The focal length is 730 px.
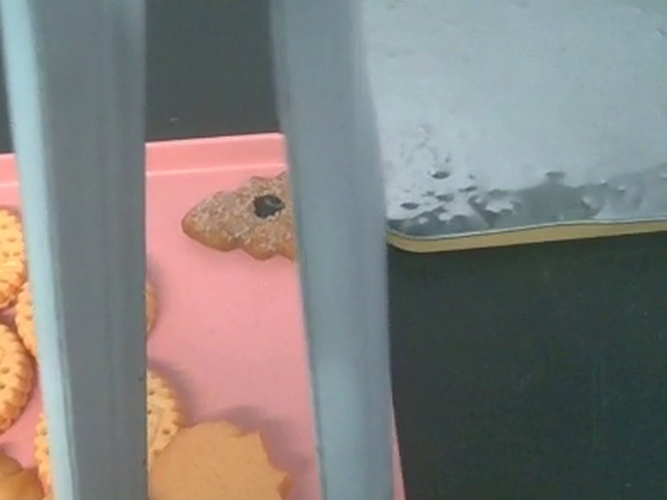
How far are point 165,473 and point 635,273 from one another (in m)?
0.175

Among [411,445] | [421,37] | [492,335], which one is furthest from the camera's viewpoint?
[421,37]

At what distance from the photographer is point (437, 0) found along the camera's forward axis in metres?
0.346

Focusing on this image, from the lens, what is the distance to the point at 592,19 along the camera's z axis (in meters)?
0.341

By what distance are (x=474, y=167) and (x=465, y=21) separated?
0.086m

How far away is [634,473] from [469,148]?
13.0 centimetres

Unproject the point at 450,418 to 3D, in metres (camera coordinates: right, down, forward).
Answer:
(0.036, 0.054, 0.237)

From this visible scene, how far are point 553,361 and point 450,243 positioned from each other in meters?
0.053

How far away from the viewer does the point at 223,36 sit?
340 millimetres

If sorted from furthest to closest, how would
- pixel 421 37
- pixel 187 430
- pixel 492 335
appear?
1. pixel 421 37
2. pixel 492 335
3. pixel 187 430

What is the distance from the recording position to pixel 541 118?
1.000 feet

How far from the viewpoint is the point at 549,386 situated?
0.244 meters

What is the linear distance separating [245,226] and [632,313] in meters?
0.135

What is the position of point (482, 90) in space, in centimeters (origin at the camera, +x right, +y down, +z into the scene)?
(5.9, -6.5, 31.3)

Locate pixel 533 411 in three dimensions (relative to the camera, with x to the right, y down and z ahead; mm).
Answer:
(62, 51, 239)

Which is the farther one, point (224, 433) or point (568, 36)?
point (568, 36)

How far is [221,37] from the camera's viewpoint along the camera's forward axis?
0.339 m

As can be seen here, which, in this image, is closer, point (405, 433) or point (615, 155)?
point (405, 433)

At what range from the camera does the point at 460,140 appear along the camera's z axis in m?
0.297

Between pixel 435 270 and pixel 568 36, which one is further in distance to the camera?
pixel 568 36

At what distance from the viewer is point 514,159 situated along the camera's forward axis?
292mm

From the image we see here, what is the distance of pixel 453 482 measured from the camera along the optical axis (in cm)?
22.5

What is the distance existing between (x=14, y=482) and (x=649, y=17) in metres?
0.318
